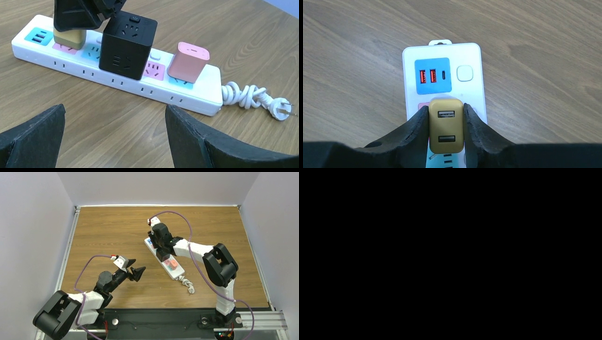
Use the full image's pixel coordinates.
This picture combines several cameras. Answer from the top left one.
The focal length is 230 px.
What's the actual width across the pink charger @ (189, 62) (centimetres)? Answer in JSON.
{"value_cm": 4.1}
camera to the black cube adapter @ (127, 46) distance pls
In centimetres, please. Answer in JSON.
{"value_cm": 26.3}
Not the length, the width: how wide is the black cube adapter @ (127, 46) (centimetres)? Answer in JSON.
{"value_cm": 5.7}
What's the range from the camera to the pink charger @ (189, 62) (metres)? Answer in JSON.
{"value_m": 0.289}
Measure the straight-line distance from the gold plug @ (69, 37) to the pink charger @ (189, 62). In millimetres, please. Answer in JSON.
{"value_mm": 162}
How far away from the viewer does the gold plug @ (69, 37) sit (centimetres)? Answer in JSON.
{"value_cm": 30.4}
